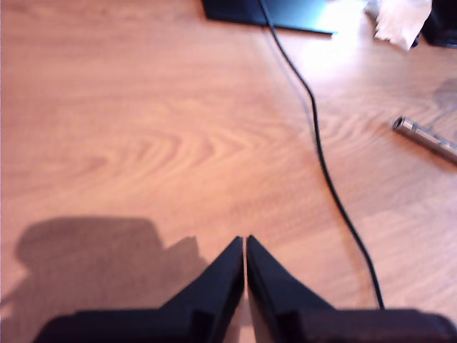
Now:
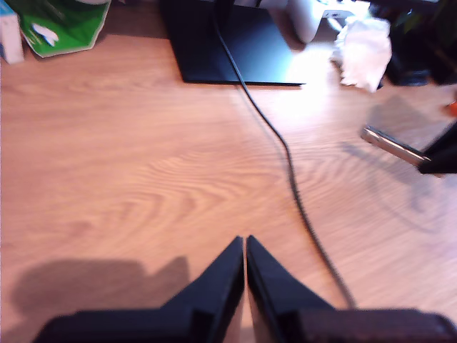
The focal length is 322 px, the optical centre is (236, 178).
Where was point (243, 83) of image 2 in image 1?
[272, 26]
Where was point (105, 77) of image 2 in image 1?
[123, 7]
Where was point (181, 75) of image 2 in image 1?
[204, 10]
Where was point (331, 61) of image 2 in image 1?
[365, 12]
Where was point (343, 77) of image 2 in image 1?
[377, 30]
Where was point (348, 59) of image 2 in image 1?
[384, 11]
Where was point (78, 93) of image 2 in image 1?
[95, 22]
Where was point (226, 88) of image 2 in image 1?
[252, 29]
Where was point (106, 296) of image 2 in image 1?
[121, 232]
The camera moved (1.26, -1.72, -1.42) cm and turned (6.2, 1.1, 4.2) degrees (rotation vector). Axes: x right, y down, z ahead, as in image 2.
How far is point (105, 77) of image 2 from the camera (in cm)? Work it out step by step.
Match in image 1: (123, 7)
Lens distortion: small
Corrected for the turn = (123, 7) rotated by (-6.2, -1.1, -4.2) degrees = (111, 57)
Disparity in y = 57 - 77 = -20 px
Pixels from centre = 57 - 178 = -121 px
Depth = (focal length × move down - pixels from centre × move ahead) / disparity = (322 × (-1.72) - (-121) × (-1.42)) / (-20) = (-553.84 - 171.82) / (-20) = -725.66 / (-20) = 36.3 cm
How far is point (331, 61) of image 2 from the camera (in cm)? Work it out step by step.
Match in image 1: (365, 12)
Lens distortion: small
Corrected for the turn = (365, 12) rotated by (-6.2, -1.1, -4.2) degrees = (341, 47)
Disparity in y = 47 - 61 = -14 px
Pixels from centre = 47 - 178 = -131 px
Depth = (focal length × move down - pixels from centre × move ahead) / disparity = (322 × (-1.72) - (-131) × (-1.42)) / (-14) = (-553.84 - 186.02) / (-14) = -739.86 / (-14) = 52.8 cm
